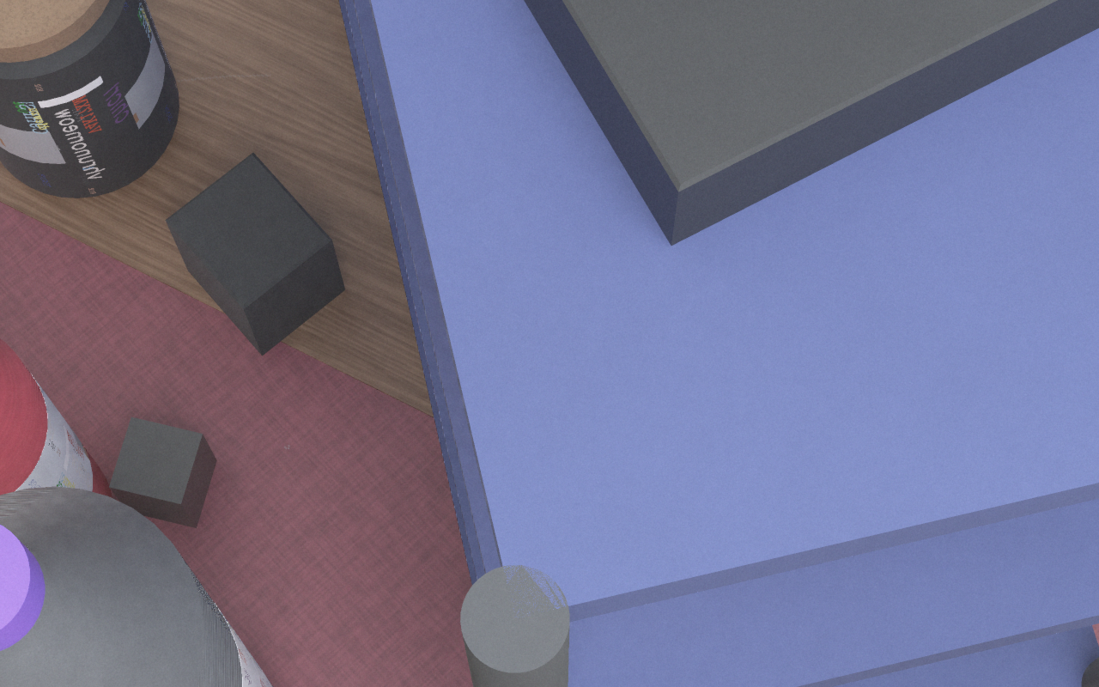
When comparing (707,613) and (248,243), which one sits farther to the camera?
(248,243)

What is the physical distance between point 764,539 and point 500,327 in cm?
5.8

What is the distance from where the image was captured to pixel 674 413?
374 millimetres

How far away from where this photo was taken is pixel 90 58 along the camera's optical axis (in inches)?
30.78

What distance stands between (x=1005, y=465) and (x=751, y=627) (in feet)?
0.497

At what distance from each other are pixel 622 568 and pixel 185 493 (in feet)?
1.537

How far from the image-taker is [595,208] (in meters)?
0.386

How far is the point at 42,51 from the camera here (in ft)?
2.514

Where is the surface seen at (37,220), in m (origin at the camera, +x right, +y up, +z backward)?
(-0.207, 0.050, -0.882)

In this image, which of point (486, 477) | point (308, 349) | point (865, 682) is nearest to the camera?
point (486, 477)

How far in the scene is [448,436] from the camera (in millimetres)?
682

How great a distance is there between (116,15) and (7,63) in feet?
0.138

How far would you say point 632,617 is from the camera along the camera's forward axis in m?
0.513

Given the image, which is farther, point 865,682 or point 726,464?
point 865,682

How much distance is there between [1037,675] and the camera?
0.657 m

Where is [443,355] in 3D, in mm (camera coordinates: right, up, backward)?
(-26, -3, -534)

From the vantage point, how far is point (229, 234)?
0.818 meters
